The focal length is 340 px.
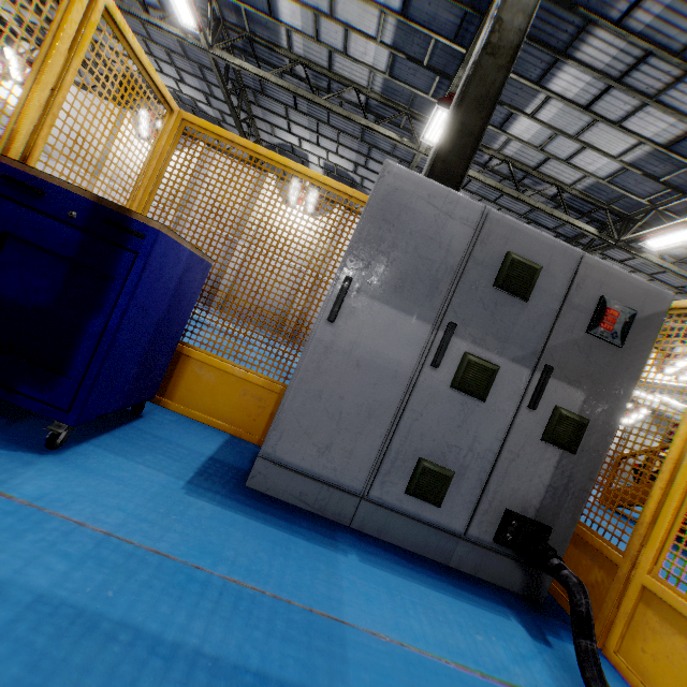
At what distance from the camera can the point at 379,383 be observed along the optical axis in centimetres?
212

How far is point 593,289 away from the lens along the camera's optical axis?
7.18 ft

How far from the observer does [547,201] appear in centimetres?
1312

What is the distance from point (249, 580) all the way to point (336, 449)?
0.85 m

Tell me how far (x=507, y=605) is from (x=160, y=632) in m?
1.93

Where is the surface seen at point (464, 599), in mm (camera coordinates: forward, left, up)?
(1910, -672, -1424)

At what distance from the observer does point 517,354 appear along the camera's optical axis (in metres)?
2.17

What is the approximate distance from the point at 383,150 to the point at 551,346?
14544 mm

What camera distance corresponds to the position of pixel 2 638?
879 millimetres

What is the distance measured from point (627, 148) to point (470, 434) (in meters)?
11.9

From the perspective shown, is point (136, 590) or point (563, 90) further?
point (563, 90)

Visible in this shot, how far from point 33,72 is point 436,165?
10.9 feet

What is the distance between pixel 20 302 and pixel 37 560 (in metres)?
1.20

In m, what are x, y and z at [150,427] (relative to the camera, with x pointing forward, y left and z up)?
(2.34, 1.31, -0.57)

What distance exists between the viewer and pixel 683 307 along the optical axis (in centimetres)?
236

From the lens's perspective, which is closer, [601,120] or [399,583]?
[399,583]

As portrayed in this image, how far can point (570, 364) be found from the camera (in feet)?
7.18

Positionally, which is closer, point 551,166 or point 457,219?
point 457,219

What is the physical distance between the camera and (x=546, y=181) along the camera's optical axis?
11.9m

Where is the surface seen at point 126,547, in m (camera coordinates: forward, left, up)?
(1.30, 0.83, -0.78)

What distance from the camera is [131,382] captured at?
2033 mm

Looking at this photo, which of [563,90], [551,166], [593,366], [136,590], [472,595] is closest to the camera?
[136,590]

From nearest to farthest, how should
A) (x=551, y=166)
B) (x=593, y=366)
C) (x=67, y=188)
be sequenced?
(x=67, y=188) → (x=593, y=366) → (x=551, y=166)
